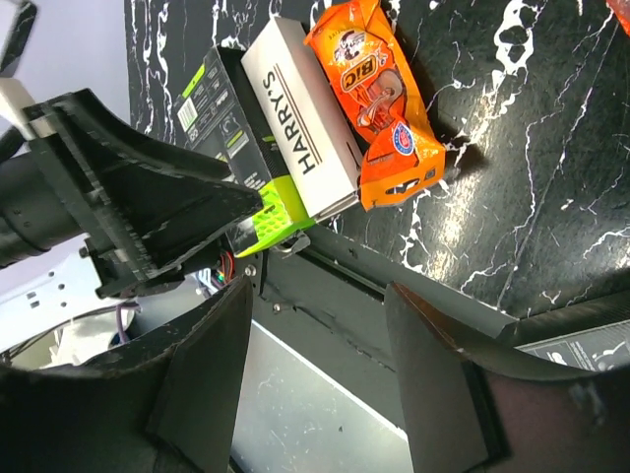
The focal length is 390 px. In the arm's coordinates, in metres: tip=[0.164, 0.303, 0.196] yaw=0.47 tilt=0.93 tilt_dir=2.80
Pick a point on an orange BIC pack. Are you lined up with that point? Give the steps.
Orange BIC pack: pixel (352, 41)
Going straight down, the gripper lands at: (487, 220)
Gap right in the image ≈ -0.104 m
Gap up in the image ≈ 0.131 m
Image right, in the arm's axes = (cos(yaw), sin(yaw)) = (cos(0.47), sin(0.47)) = (0.892, 0.453)
Image up, in the arm's axes = (-sin(yaw), cos(yaw)) = (-0.453, 0.892)
Move = gap right * image right + gap up * image up = -0.104 * (0.892, 0.453) + 0.131 * (-0.453, 0.892) = (-0.152, 0.070) m
Target = tip + move = (0.164, 0.303) + (-0.152, 0.070) = (0.012, 0.373) m
Length of the move = sqrt((-0.152)^2 + 0.070^2) = 0.167 m
Lined up (within 0.02 m)? 0.167 >= 0.02, so no
